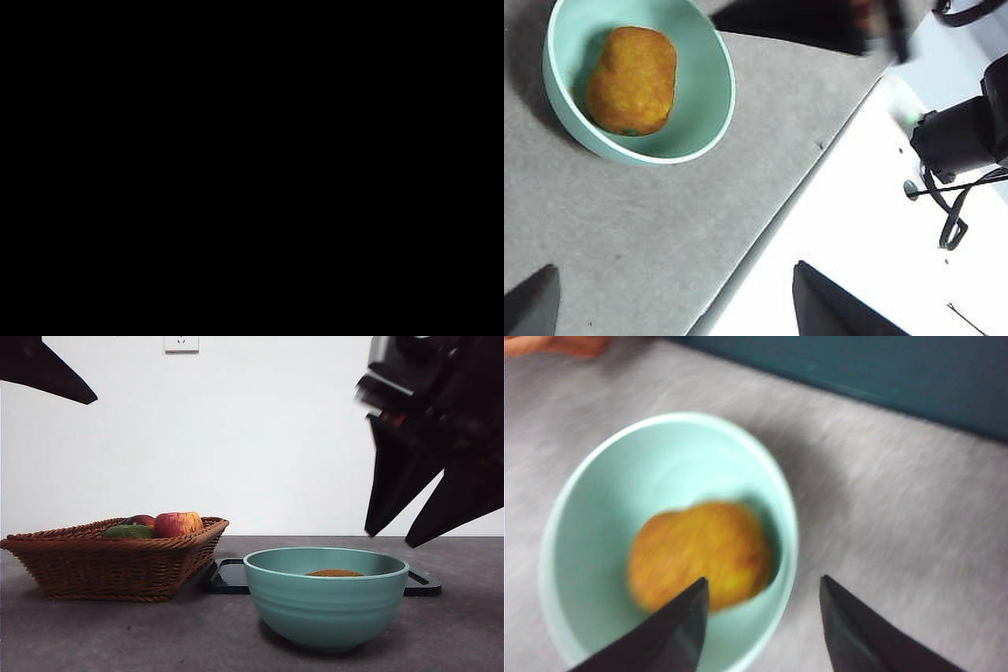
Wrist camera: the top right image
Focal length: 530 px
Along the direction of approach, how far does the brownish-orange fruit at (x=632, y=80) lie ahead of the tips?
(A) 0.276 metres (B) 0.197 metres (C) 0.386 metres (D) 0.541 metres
B

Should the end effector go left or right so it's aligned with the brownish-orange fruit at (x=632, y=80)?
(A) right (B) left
B

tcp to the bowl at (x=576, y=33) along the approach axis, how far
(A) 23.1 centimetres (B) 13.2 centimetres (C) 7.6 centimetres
A

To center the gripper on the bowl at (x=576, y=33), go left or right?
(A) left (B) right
A

